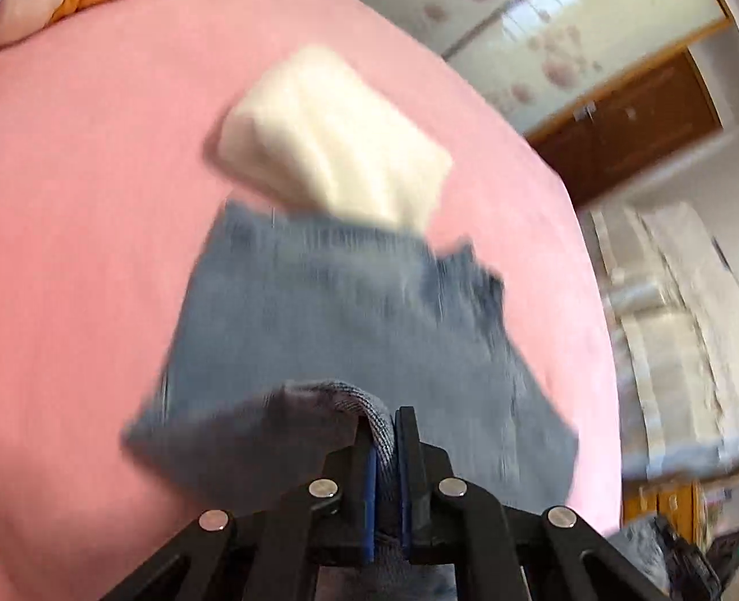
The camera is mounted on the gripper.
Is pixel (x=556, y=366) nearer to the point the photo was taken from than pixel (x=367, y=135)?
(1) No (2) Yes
1
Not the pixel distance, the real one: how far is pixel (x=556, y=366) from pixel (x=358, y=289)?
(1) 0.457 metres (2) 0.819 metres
1
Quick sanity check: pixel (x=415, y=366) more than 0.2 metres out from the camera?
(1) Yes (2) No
1
